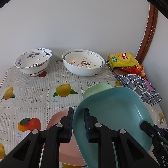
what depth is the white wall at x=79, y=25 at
about 34 centimetres
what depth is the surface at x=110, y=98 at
about 15 centimetres
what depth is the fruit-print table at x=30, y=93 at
about 25 centimetres
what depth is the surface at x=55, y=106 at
about 23 centimetres
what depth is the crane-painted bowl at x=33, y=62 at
about 34 centimetres
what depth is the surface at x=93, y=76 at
about 37 centimetres
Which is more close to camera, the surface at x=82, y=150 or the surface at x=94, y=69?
the surface at x=82, y=150
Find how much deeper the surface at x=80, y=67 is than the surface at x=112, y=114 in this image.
about 14 centimetres
